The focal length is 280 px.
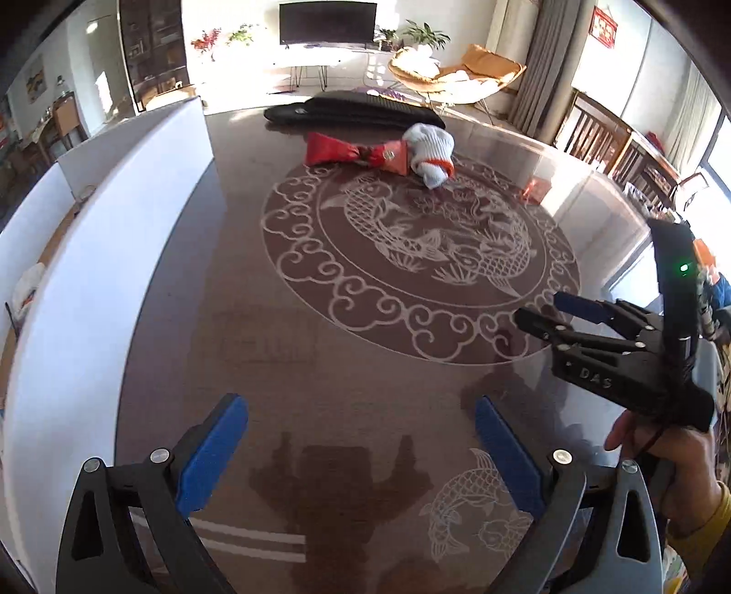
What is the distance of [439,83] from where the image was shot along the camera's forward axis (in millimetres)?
1140

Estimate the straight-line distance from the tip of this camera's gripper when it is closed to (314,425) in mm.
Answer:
56

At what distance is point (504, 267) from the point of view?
0.25m

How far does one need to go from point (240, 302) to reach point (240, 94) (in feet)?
9.15

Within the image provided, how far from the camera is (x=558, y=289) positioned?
240mm

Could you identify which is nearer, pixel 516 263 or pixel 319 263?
pixel 319 263

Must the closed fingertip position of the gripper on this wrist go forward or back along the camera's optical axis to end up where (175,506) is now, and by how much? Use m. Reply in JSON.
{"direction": "back", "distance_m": 0.086}

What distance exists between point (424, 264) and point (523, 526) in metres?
0.23

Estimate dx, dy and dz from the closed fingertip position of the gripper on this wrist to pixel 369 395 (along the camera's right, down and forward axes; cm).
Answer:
(0.7, 1.6, 4.8)

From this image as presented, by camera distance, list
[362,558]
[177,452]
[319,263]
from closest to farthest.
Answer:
[177,452], [362,558], [319,263]

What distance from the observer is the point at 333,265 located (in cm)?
22.9

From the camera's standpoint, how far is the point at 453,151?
0.36 meters

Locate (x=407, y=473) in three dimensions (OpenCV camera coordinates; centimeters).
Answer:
(3.1, 9.7, 15.5)

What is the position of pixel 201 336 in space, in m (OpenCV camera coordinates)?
(-0.119, 0.014, 0.189)

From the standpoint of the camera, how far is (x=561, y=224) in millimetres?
303

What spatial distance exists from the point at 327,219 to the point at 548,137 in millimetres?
2626

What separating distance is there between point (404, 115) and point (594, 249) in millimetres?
358

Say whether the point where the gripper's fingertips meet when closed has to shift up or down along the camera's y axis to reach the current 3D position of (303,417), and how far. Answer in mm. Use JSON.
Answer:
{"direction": "down", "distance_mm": 29}

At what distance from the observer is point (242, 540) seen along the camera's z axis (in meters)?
0.12

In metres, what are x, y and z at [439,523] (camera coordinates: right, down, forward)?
(0.052, 0.131, 0.137)

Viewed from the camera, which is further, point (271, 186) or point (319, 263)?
point (271, 186)

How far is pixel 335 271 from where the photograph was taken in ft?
0.74

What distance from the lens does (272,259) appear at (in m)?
0.23

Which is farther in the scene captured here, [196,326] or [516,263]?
[516,263]

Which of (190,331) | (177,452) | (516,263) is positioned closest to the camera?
(177,452)

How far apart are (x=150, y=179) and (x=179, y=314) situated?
12.9cm

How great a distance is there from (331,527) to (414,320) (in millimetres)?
156
